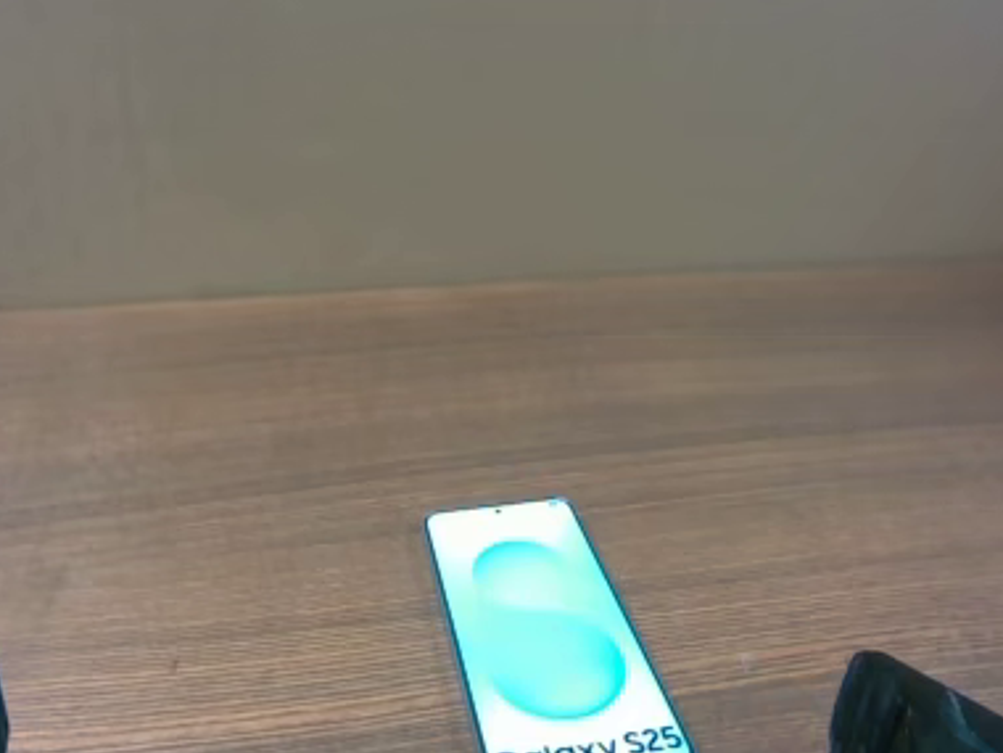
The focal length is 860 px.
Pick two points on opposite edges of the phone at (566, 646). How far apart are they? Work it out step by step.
True size ≈ 6.9 cm
Edge pixels: (459, 674), (631, 630)
Apparent size = √((631 - 459)² + (674 - 630)²) = 178 px
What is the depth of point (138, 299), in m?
0.62
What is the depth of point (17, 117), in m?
0.54
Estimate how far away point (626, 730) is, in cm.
29.0
